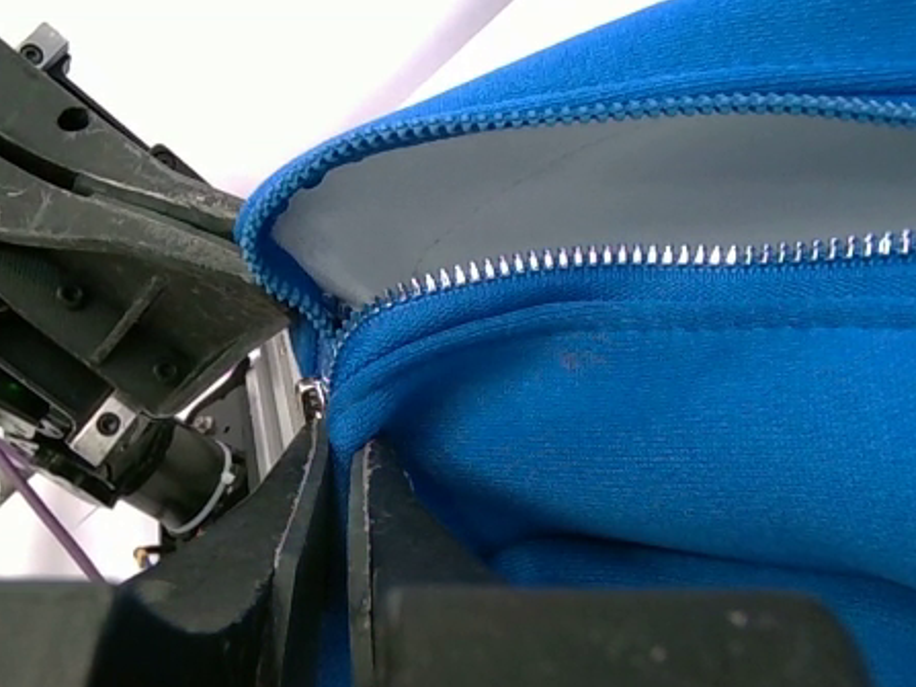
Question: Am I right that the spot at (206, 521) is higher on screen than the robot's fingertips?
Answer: No.

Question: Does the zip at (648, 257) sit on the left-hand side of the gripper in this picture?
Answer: No.

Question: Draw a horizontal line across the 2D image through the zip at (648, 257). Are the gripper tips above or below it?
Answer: Below.

